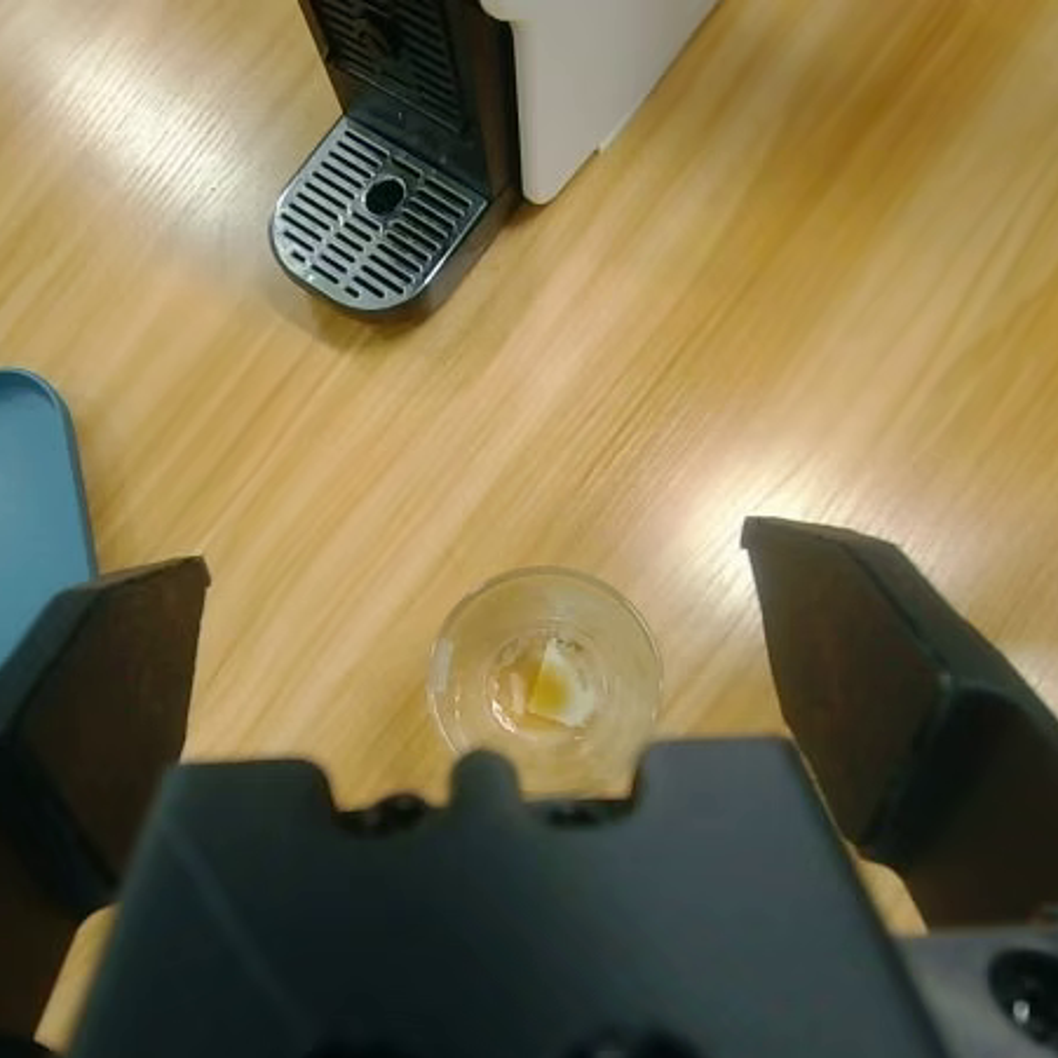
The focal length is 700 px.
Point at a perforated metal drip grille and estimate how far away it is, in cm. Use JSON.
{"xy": [364, 224], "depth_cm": 30.2}
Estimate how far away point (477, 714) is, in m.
0.289
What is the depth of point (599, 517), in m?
0.297
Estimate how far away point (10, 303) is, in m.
0.345
